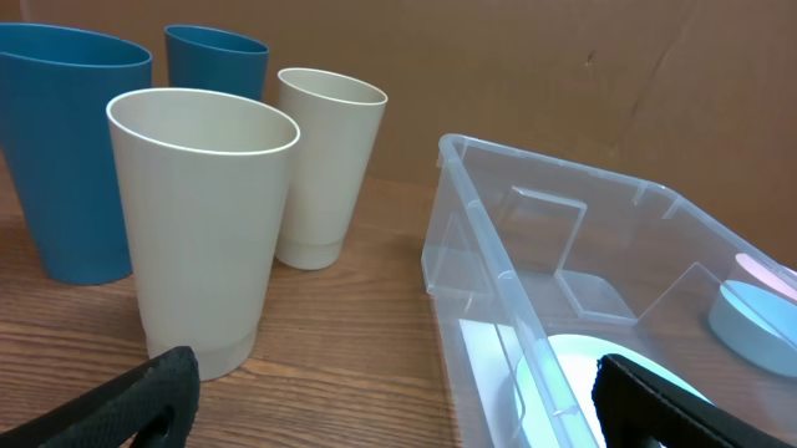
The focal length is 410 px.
How far away from the viewer does the blue cup at 70,67 sit, in inches?
8.7 inches

Is the blue cup at 70,67 found on the right side of the jaws from the camera's view? (Y/N)
N

how far is the blue cup at 70,67 off the gripper line vertically in the hand cam
(in inches)
2.1 inches up

